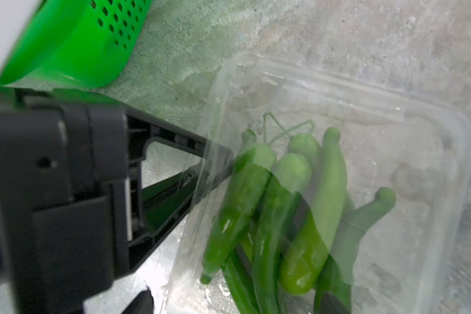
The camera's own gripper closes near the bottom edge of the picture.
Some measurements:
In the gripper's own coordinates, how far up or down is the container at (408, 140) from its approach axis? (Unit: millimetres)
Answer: up: 22 mm
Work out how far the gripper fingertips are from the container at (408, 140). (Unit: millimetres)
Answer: 167 mm
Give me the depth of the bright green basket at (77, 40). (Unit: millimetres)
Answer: 142 mm
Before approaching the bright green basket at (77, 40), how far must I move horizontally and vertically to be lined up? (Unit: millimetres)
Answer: left: 96 mm and up: 85 mm
